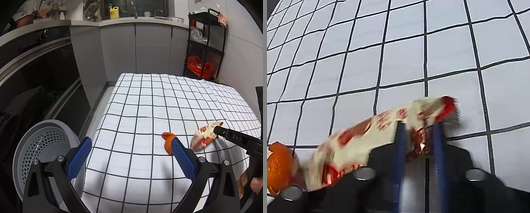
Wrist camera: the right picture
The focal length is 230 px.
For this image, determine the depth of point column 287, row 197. About 6.9 cm from the camera.
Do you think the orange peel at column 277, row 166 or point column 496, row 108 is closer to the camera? Pretty sure it's point column 496, row 108.
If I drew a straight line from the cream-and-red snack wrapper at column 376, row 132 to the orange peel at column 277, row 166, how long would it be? 9.5 cm or so.
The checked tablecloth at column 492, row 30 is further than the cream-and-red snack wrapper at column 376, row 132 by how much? I'd say 3.7 cm.
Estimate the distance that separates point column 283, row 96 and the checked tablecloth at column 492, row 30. Estimated: 21.0 cm.
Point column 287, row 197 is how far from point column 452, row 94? 11.9 cm or so.
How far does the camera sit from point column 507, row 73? 14.2 cm.
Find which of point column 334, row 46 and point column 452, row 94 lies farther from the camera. That's point column 334, row 46.
